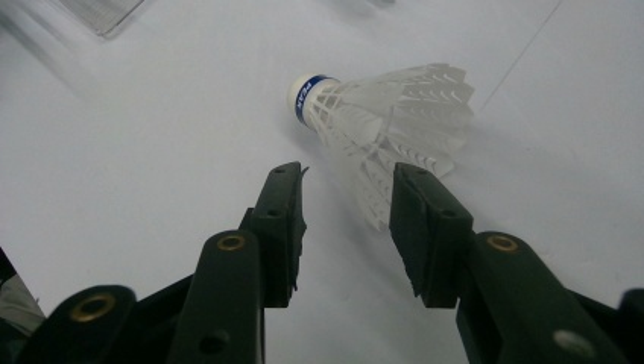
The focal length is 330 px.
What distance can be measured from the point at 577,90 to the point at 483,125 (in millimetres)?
44

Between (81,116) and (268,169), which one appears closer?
(268,169)

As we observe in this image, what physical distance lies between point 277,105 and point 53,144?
14.8 centimetres

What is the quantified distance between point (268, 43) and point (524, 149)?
0.151 metres

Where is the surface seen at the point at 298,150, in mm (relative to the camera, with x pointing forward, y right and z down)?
(168, -12, -16)

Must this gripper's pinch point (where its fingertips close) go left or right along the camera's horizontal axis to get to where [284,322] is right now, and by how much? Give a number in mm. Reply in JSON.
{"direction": "left", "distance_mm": 24}

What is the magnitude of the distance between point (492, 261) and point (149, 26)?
257mm

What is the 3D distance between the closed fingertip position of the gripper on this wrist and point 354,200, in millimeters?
40

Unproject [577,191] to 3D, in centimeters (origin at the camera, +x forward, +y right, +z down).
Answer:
(13.4, 10.5, 0.4)

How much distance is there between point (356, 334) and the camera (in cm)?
13.2

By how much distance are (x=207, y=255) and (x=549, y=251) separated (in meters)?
0.128

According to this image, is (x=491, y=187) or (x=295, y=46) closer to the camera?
(x=491, y=187)

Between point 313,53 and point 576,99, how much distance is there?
0.432 ft

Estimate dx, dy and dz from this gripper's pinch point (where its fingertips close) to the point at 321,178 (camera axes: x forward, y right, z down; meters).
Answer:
(0.047, -0.009, -0.008)

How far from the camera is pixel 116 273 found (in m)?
0.164

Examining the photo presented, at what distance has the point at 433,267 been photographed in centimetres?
7.5

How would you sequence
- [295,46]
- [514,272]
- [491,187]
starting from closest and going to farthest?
[514,272] < [491,187] < [295,46]

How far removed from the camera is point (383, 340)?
0.129 meters

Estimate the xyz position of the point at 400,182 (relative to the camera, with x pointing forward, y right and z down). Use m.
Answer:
(0.094, 0.022, 0.000)

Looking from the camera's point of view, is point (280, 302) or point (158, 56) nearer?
point (280, 302)

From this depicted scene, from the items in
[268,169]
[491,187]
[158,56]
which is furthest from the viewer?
[158,56]

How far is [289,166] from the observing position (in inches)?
4.01

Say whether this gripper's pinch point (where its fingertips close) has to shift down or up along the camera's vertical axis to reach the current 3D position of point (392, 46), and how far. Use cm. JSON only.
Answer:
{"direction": "up", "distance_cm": 8.0}

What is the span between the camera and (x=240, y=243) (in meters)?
0.071

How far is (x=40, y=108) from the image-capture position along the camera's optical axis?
22.3 centimetres

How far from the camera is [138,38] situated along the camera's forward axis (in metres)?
0.226

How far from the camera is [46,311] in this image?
0.546 ft
